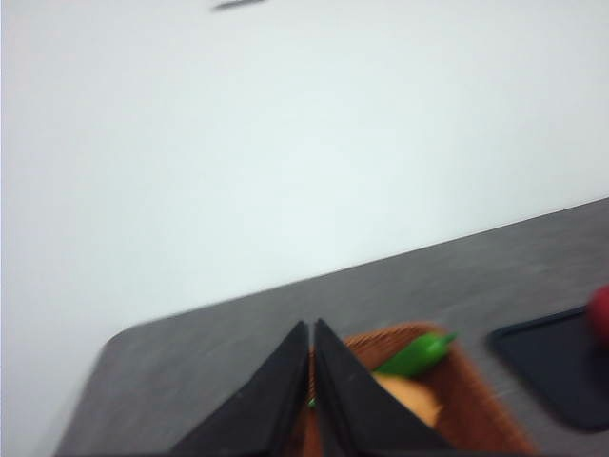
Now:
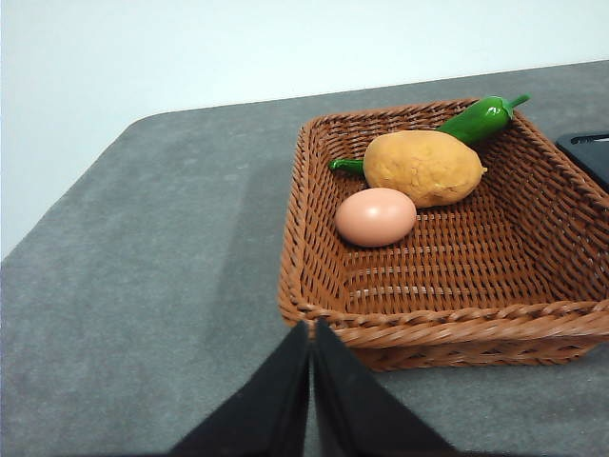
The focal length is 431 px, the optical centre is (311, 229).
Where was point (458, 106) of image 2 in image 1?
[402, 333]
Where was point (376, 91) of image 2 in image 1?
[329, 279]
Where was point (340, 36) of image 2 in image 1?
[290, 240]
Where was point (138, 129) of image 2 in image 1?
[112, 353]
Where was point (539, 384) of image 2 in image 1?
out of view
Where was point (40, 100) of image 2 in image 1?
[14, 335]
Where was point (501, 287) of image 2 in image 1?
out of view
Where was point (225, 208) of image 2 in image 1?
out of view
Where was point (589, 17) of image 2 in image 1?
[491, 195]
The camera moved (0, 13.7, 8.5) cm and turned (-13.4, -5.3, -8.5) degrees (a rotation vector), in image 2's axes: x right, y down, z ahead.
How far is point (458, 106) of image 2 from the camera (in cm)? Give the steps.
Match in image 1: (402, 333)
Lens distortion: small
With the camera's turn undone = (402, 333) rotated by (13.4, 5.3, 8.5) degrees = (432, 247)
Disparity in y = 247 − 106 = 141 px
Pixels from centre = 247 − 229 = 18 px
Depth = (focal length × move down − pixels from centre × move ahead) ÷ disparity = (431 × 13.7 − 18 × 8.5) ÷ 141 = (5904.7 − 153) ÷ 141 = 5751.7 ÷ 141 = 40.8 cm
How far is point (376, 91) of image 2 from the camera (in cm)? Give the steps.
Match in image 1: (329, 279)
Lens distortion: small
With the camera's turn undone = (329, 279) rotated by (13.4, 5.3, 8.5) degrees = (369, 183)
Disparity in y = 183 − 91 = 92 px
Pixels from centre = 183 − 229 = -46 px
Depth = (focal length × move down − pixels from centre × move ahead) ÷ disparity = (431 × 13.7 − (-46) × 8.5) ÷ 92 = (5904.7 − (-391)) ÷ 92 = 6295.7 ÷ 92 = 68.4 cm
